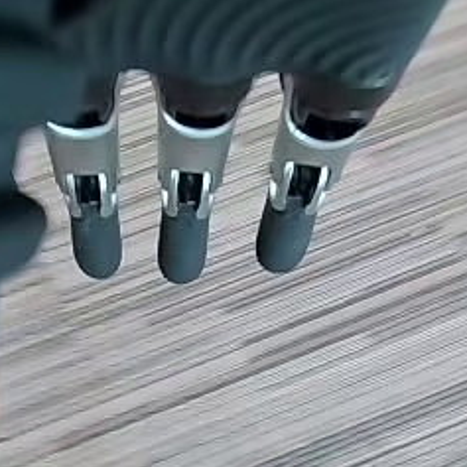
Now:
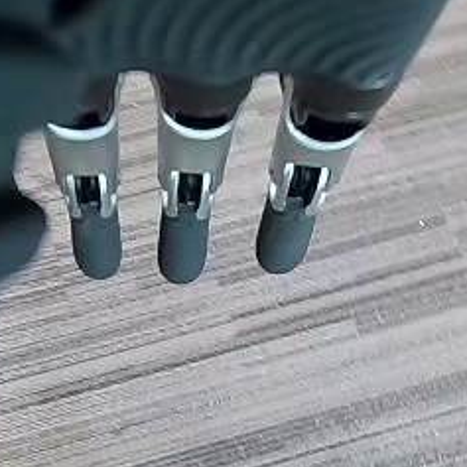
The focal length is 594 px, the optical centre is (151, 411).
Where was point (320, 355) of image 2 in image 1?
[339, 372]
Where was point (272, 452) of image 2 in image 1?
out of view
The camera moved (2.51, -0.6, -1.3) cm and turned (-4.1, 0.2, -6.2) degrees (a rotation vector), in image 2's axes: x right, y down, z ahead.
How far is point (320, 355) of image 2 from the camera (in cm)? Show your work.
Match in image 1: (339, 372)
Lens distortion: small
With the camera's turn undone = (339, 372) rotated by (4.1, -0.2, 6.2) degrees = (343, 350)
Parallax in x = 343 − 320 = 23 px
Pixels from centre = 343 − 151 = 192 px
Depth = (focal length × move right − pixels from centre × move ahead) ÷ parallax = (594 × 2.51 − 192 × (-1.3)) ÷ 23 = (1490.94 − (-249.6)) ÷ 23 = 1740.54 ÷ 23 = 75.7 cm
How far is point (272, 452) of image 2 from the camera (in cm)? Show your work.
Match in image 1: out of view, so can't triangulate
Estimated depth ≈ 72.0 cm
